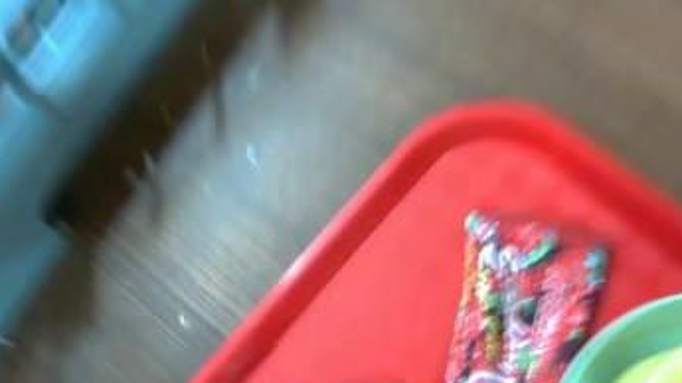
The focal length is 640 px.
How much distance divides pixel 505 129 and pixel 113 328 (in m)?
0.203

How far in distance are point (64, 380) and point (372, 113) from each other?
0.631 feet

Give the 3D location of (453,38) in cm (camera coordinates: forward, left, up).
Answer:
(30.5, -5.3, 7.3)

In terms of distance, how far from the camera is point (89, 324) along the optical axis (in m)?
0.304

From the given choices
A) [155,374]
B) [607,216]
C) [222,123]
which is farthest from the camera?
[222,123]

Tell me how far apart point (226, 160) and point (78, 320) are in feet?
0.343

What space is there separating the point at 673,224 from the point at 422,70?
0.127 m

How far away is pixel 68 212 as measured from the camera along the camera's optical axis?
1.043 feet

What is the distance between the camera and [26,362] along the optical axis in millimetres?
305

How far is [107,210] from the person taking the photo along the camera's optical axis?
315mm

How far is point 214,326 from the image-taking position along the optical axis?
0.294m

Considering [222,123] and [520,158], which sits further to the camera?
[222,123]

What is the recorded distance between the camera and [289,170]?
0.997 feet

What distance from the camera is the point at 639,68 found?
288 mm

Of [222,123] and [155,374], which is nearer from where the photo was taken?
[155,374]

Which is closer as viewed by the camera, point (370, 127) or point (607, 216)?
point (607, 216)

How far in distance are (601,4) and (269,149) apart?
0.169m

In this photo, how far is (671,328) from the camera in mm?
222

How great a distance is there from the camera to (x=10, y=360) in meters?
0.307

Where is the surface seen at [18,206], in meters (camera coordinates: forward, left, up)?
(0.282, 0.143, -0.007)

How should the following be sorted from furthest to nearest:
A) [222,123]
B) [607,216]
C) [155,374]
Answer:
[222,123]
[155,374]
[607,216]

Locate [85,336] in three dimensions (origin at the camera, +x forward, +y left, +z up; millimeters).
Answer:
(303, 121, -69)

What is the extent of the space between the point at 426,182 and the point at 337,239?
4.8cm
